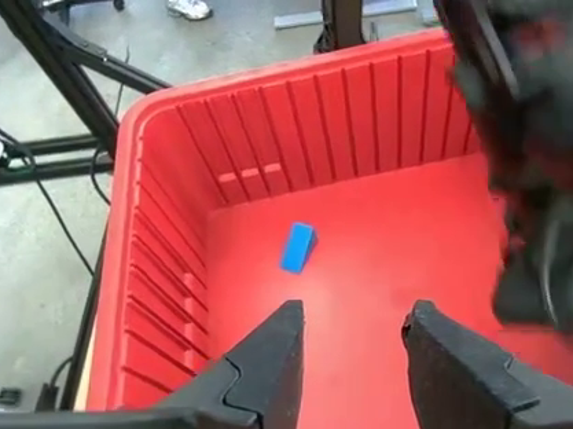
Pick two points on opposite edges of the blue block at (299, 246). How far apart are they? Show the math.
Actual span ≈ 6.3 cm
Endpoints: (292, 271), (306, 225)
Span in pixels = √((306 − 292)² + (271 − 225)²) = 48 px
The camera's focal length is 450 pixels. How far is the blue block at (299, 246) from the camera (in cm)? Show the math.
Depth = focal length × actual span ÷ span in pixels = 450 × 6.3 ÷ 48 = 59.1 cm
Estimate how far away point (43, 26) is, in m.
0.519
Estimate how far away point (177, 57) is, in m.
2.299
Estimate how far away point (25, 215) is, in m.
1.840
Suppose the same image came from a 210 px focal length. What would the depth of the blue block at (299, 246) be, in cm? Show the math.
Depth = focal length × actual span ÷ span in pixels = 210 × 6.3 ÷ 48 = 27.6 cm
